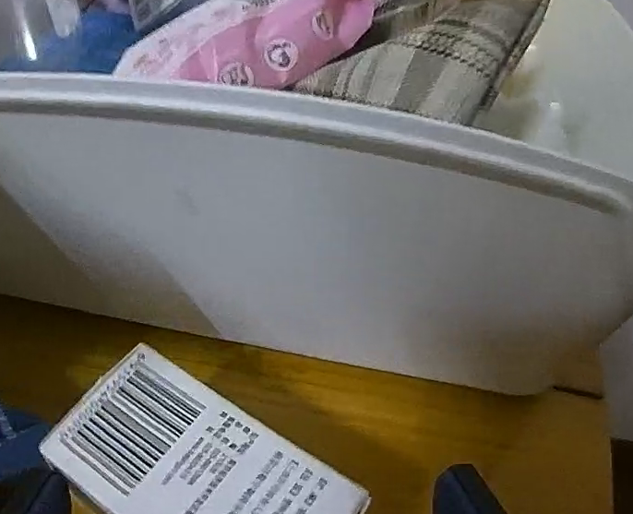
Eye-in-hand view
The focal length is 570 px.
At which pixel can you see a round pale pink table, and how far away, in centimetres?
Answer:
I can't tell, because I don't see any round pale pink table.
Where in the image can you see a white bin?
Answer:
(246, 224)
